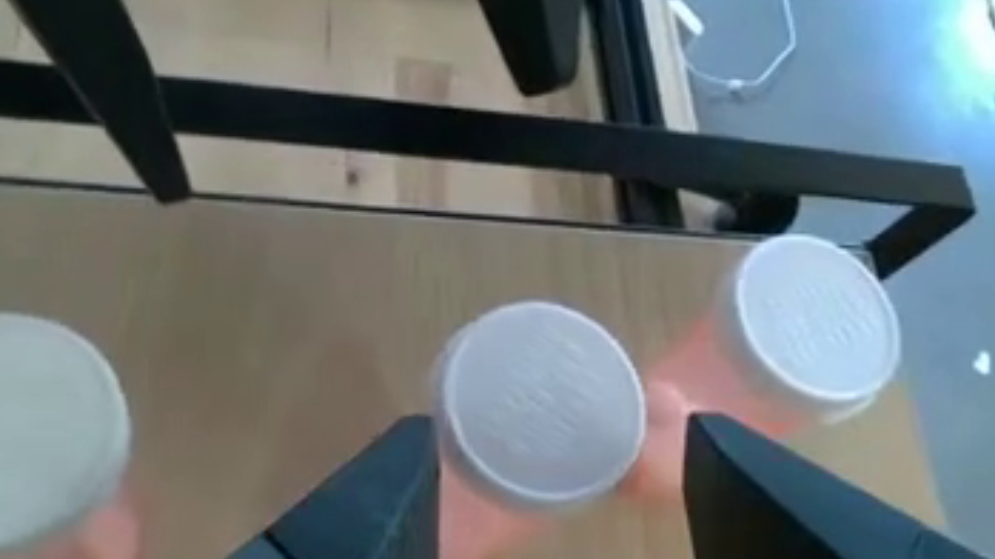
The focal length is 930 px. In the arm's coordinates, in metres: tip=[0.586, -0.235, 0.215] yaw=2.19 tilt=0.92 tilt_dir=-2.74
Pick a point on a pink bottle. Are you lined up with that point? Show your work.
Pink bottle: at (785, 360)
Where the gripper would land if lowered vertically: (578, 446)
Gap right in the image ≈ 0.031 m
Gap up in the image ≈ 0.016 m
Image right, in the arm's axes = (cos(yaw), sin(yaw)) = (cos(2.19), sin(2.19)) = (-0.580, 0.814)
Image up, in the arm's axes = (-sin(yaw), cos(yaw)) = (-0.814, -0.580)
Move = gap right × image right + gap up × image up = 0.031 × (-0.580, 0.814) + 0.016 × (-0.814, -0.580) = (-0.031, 0.016) m
Target = tip + move = (0.586, -0.235) + (-0.031, 0.016) = (0.555, -0.219) m
Length of the move = √((-0.031)² + 0.016²) = 0.035 m
Lined up (within 0.02 m)? 0.035 ≥ 0.02, so no
